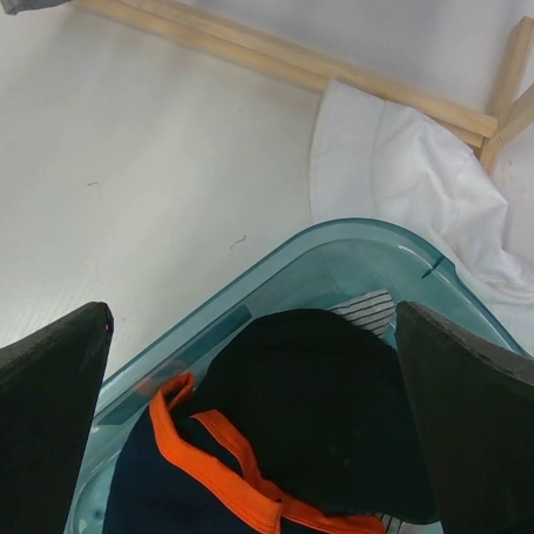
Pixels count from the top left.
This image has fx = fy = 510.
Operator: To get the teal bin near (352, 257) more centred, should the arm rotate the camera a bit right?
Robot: yes
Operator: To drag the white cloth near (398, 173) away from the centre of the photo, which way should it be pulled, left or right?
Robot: right
